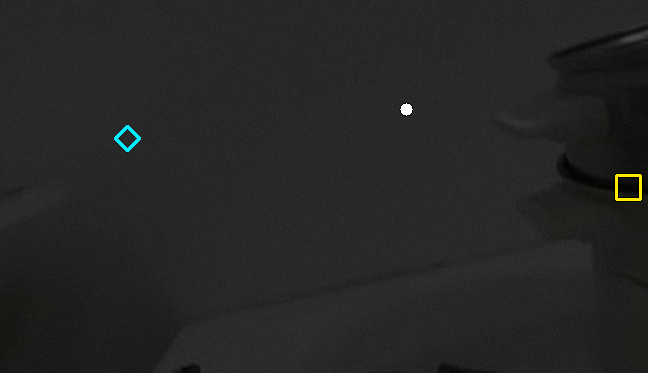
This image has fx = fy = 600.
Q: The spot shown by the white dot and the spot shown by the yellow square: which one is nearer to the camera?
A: spot shown by the yellow square
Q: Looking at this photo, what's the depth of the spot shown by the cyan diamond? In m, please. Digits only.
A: 0.695
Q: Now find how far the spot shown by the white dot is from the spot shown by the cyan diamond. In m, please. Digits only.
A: 0.322
